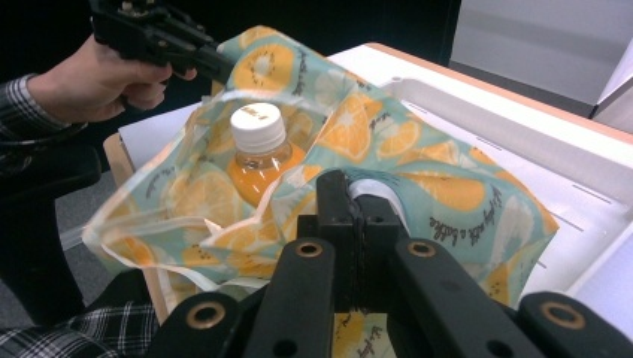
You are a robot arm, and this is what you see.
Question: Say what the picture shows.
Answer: A black gripper is in front of an open, orange-patterned bag holding a bottle of orange liquid, while a person's hand holds another black device at the left.

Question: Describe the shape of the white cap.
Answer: The white cap is a short cylinder with a flat, round top.

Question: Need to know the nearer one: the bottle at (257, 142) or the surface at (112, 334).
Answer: The bottle at (257, 142).

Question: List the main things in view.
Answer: Patterned bag, bottle, black gripper, hand, black handheld device, white tray-like surface

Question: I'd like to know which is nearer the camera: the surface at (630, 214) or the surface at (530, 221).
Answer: The surface at (530, 221).

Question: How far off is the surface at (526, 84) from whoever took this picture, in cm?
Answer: Roughly 163.8 cm.

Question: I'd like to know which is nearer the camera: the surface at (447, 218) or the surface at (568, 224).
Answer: The surface at (447, 218).

